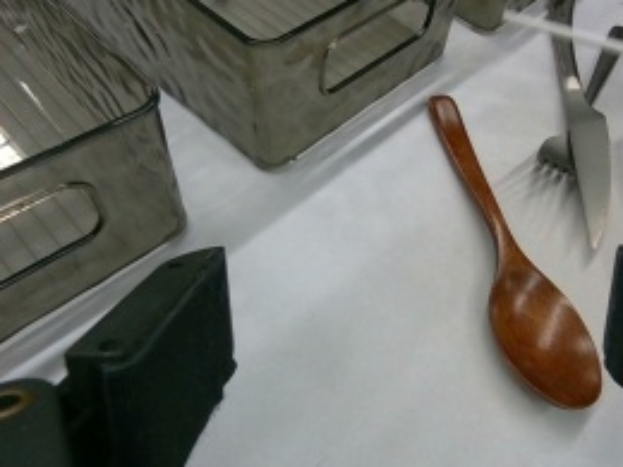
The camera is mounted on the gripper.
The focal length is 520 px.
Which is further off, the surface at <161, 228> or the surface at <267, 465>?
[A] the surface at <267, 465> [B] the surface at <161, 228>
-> [B] the surface at <161, 228>
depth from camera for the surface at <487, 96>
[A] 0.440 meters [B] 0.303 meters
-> [B] 0.303 meters
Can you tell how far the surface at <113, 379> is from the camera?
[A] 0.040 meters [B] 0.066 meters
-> [B] 0.066 meters
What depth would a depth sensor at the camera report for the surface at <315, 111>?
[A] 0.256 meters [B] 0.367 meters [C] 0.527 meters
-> [A] 0.256 meters
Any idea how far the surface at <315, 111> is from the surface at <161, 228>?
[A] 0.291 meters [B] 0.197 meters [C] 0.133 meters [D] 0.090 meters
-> [D] 0.090 meters
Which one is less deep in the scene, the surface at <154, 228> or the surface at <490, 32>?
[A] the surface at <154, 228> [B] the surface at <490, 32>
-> [A] the surface at <154, 228>
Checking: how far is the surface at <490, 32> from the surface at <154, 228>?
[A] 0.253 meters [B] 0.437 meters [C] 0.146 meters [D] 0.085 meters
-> [A] 0.253 meters
